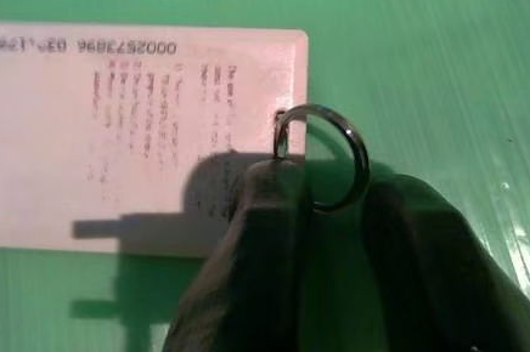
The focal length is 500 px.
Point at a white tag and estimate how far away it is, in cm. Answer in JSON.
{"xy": [102, 137], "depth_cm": 12.0}
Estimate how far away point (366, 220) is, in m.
0.107
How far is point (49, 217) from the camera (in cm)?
11.5
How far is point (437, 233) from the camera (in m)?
0.074
